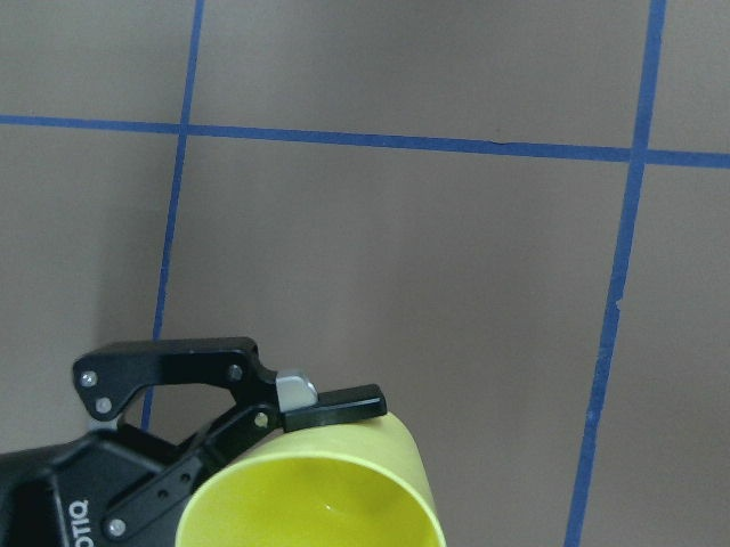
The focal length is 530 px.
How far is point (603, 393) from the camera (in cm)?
36.8
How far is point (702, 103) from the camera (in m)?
0.350
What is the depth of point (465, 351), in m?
0.402
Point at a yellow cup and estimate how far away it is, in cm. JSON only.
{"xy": [366, 460], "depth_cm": 14.1}
